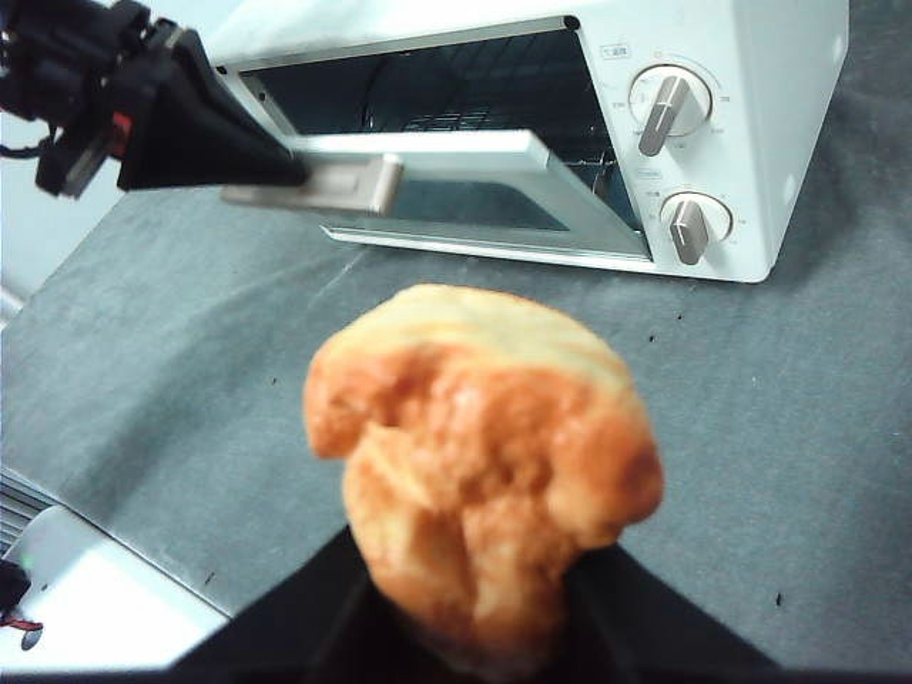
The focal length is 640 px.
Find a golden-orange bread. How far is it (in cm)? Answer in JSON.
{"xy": [478, 443], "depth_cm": 7.7}
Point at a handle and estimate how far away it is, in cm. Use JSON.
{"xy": [349, 187], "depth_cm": 36.5}
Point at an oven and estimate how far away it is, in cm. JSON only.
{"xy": [777, 128], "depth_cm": 31.2}
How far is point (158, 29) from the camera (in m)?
0.331
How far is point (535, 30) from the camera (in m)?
0.290
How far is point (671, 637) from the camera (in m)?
0.070
